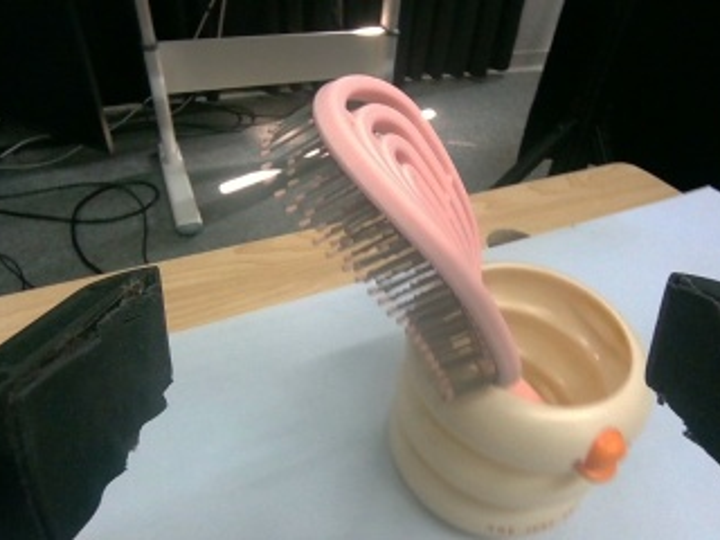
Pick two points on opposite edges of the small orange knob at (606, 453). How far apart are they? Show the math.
True size ≈ 2.0 cm
Edge pixels: (589, 478), (621, 434)
Apparent size = √((621 - 589)² + (478 - 434)²) = 54 px
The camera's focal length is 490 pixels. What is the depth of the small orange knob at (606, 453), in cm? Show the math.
Distance from the camera = focal length · true size / apparent size = 490 · 2.0 / 54 = 18.1 cm
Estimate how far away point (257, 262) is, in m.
0.40
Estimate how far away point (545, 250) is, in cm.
40.9
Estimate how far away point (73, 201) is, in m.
1.44
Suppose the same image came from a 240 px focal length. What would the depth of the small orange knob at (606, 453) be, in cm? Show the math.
Distance from the camera = focal length · true size / apparent size = 240 · 2.0 / 54 = 8.9 cm
